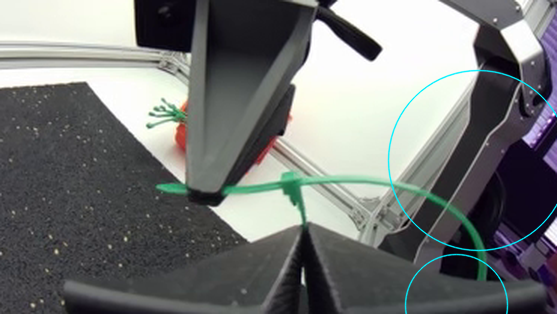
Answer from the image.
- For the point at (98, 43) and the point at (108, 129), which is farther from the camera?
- the point at (98, 43)
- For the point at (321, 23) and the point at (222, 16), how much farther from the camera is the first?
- 65.0 cm
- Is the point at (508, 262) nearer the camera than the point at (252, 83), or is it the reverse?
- the point at (252, 83)
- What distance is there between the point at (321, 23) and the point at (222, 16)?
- 71.4 cm
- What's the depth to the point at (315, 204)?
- 75.9 cm
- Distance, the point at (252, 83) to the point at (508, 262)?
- 183.7 cm
